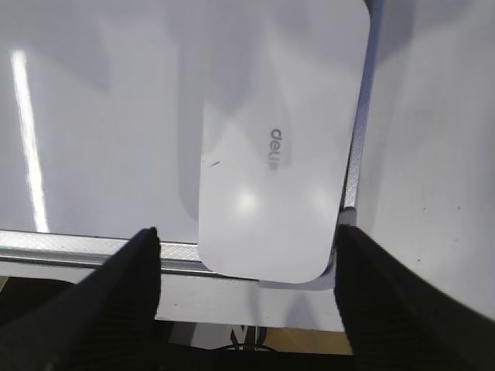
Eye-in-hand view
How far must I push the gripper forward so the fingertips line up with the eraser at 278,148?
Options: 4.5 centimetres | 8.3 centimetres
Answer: 4.5 centimetres
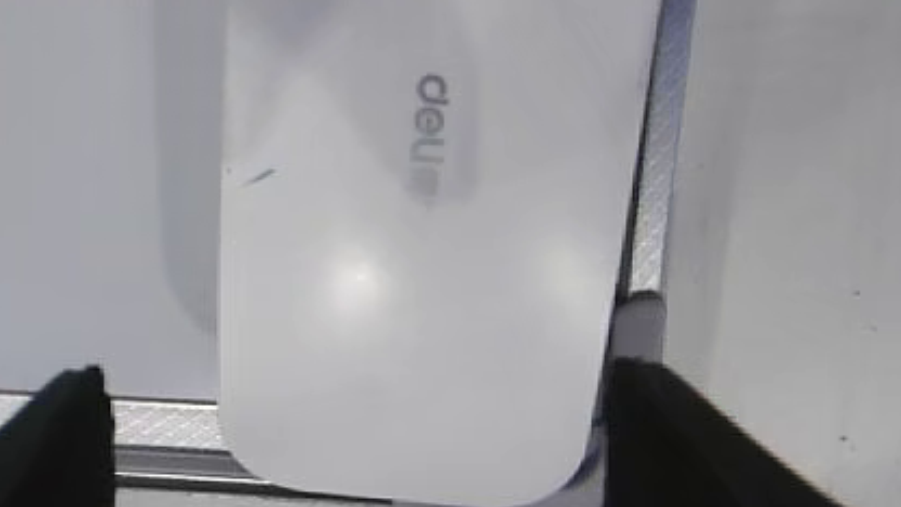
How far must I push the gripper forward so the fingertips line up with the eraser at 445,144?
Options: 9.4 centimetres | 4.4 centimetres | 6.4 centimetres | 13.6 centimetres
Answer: 4.4 centimetres
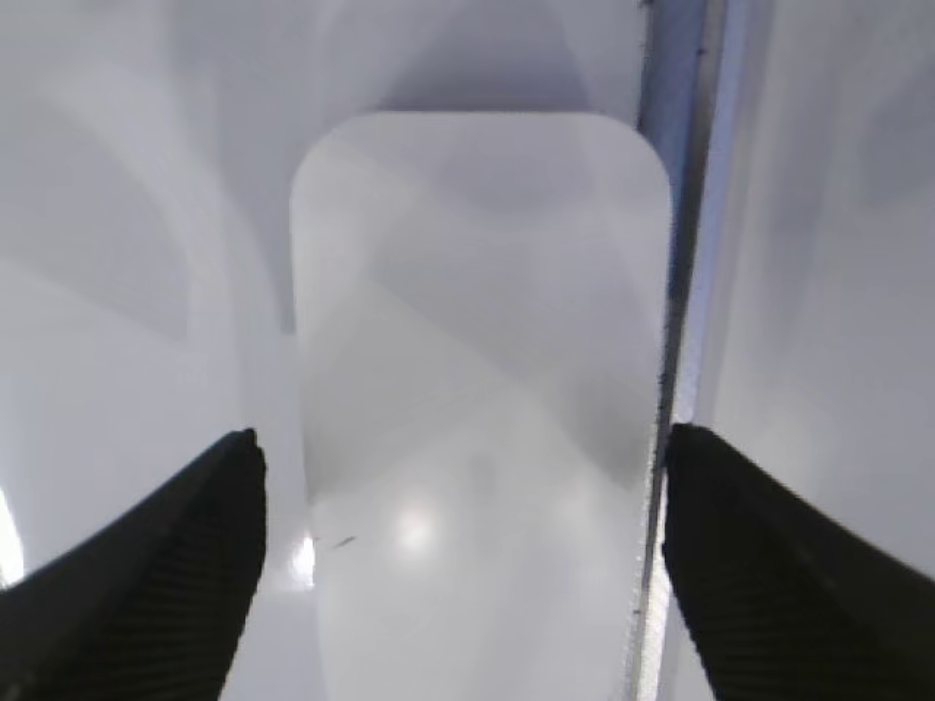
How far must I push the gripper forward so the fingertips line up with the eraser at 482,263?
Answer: 0.7 centimetres
